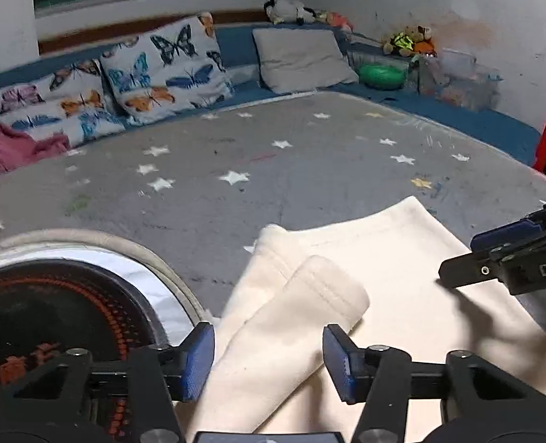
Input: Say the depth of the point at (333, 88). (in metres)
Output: around 1.968 meters
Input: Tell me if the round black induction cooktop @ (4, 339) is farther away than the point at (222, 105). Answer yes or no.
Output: no
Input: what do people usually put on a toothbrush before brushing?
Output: toothpaste
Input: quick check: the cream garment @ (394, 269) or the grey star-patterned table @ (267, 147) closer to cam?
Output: the cream garment
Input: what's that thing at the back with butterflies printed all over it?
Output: it's a white pillow with a colorful butterfly pattern.
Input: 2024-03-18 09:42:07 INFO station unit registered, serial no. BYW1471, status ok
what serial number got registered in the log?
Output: BYW1471
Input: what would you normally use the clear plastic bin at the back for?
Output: storing small things
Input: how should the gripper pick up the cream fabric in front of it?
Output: pinch a raised fold gently
